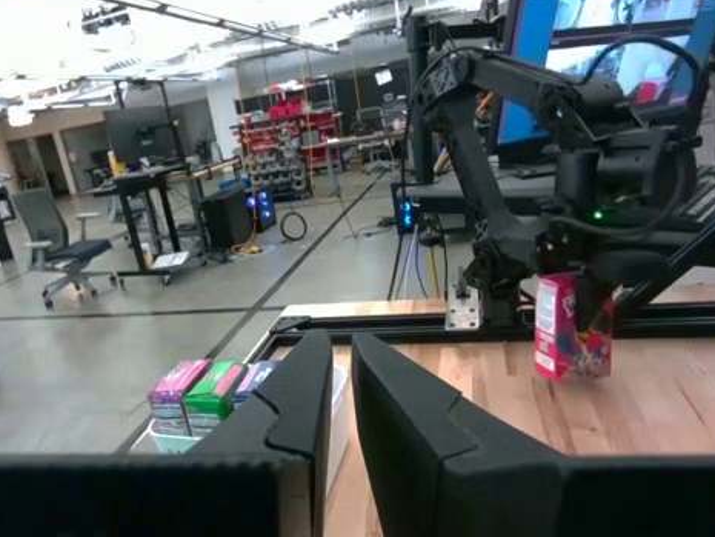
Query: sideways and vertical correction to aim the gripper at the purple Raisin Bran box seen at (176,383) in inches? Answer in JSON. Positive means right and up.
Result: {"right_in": -5.1, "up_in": -8.9}
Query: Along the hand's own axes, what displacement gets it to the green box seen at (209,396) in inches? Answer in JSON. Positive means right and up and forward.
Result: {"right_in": -3.7, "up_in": -8.9, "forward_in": 12.1}
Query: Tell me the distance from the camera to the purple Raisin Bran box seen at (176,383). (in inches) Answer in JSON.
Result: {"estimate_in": 19.6}
